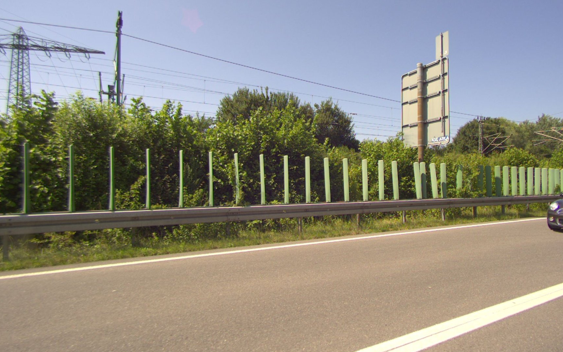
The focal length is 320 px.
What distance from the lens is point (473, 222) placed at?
10130mm

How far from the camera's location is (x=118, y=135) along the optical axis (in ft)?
28.3

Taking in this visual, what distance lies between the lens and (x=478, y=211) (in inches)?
505

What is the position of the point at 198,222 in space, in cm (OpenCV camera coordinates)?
(-192, 103, 754)

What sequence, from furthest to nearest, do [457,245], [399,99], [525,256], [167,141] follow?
[399,99]
[167,141]
[457,245]
[525,256]

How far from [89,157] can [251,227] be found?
14.6 feet

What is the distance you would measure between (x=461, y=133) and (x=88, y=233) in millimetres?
77246

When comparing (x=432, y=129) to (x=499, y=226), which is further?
(x=432, y=129)

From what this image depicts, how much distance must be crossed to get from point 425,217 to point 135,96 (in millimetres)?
9940

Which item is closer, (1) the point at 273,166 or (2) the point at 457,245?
(2) the point at 457,245

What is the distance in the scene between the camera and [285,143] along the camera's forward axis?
37.6 feet

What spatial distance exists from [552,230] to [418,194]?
11.8 feet

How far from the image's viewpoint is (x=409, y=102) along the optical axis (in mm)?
13835

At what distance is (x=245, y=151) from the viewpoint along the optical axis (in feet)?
36.0

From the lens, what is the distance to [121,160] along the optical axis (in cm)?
965

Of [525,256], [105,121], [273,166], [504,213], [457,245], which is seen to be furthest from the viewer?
[504,213]

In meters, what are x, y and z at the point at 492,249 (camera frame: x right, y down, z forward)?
(4.35, 1.46, 6.54)

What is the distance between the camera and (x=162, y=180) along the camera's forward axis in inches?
371

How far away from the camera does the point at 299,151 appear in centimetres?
1146

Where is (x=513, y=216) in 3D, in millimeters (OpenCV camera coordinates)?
(8476, 1425, 11589)

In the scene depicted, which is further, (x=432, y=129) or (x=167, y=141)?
(x=432, y=129)

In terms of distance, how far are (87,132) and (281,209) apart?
5.33 m

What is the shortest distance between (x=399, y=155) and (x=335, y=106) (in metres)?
37.8
